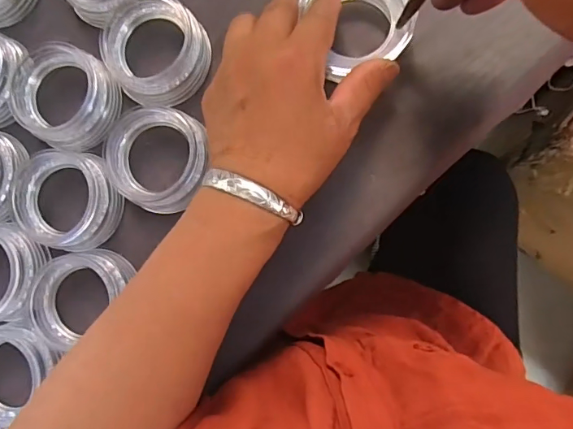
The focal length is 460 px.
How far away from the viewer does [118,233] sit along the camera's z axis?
0.993 ft

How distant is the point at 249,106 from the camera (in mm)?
233

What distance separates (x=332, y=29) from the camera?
9.87 inches

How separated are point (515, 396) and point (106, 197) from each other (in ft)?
0.833

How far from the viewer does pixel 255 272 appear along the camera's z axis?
23.4cm

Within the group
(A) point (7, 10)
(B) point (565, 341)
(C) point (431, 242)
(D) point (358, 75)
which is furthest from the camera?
(B) point (565, 341)

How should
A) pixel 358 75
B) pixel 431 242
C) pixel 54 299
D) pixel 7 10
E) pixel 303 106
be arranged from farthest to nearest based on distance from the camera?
pixel 431 242
pixel 7 10
pixel 54 299
pixel 358 75
pixel 303 106

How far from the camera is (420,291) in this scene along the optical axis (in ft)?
1.505

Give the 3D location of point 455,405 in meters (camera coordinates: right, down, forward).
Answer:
(0.079, 0.091, 0.223)

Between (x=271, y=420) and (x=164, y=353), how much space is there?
64 mm

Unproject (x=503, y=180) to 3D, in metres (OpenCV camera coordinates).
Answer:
(0.243, -0.038, 0.540)

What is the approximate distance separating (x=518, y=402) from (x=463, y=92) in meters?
0.177

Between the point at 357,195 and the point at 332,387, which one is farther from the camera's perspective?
the point at 357,195

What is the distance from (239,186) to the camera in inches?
9.04

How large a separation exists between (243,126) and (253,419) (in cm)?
14.6

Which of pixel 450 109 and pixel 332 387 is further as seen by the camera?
pixel 450 109

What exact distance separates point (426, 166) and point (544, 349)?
88.2 cm

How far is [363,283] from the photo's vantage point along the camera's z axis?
49.7 centimetres

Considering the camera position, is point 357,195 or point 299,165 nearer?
point 299,165

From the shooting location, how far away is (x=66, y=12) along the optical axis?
0.316 metres

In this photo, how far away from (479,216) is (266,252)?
0.375m

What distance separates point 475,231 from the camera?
53.2 cm

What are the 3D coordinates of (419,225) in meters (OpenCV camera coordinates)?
(0.151, 0.013, 0.537)
